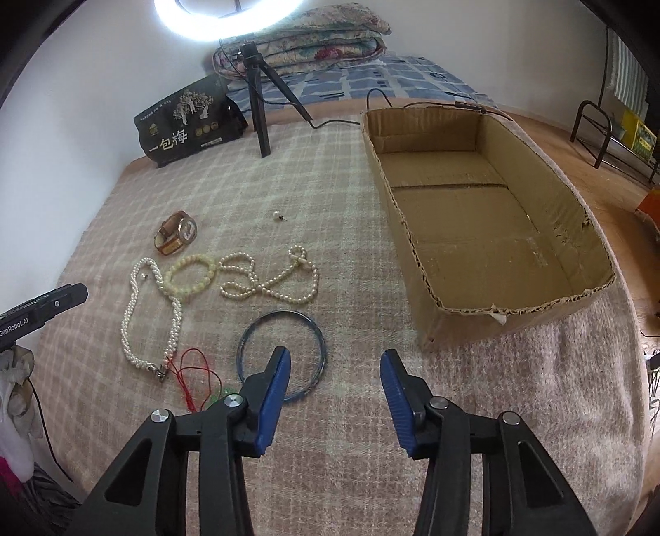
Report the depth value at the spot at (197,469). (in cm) 13.5
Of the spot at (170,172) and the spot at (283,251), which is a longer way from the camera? spot at (170,172)
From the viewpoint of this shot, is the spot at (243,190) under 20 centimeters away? No.
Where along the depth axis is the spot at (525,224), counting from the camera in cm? 19.4
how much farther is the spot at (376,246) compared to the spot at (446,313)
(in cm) 10.4
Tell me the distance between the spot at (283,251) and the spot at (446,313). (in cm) 15.9
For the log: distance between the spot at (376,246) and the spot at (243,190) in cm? 19.4
